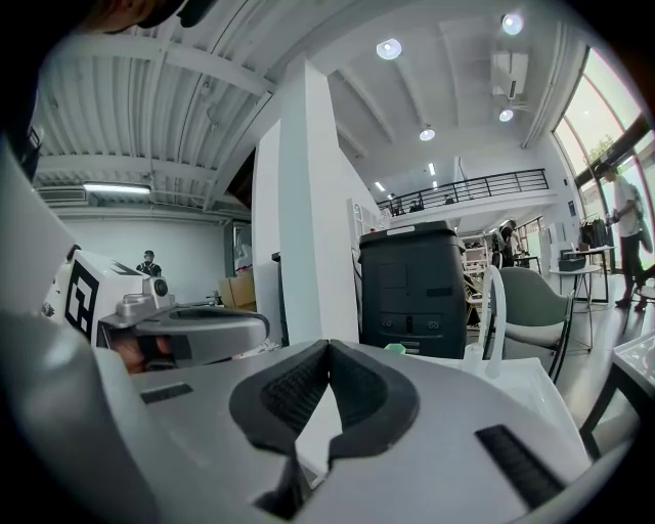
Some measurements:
Estimate the camera's range to pixel (400, 214). [meters] -> 5.30 m
Please tell me the depth of pixel (272, 204) as seen from the camera. [meters] -> 1.45 m
Please tell me the depth of pixel (416, 299) as seen from the camera. [meters] -> 0.66 m
whats closer to the camera pixel (201, 257) or pixel (302, 365) -> Pixel (302, 365)
Tell me the distance from the viewpoint to pixel (411, 149). [meters] -> 4.37 m
Distance of pixel (416, 299) relative to pixel (201, 257)? [meters] -> 3.94 m
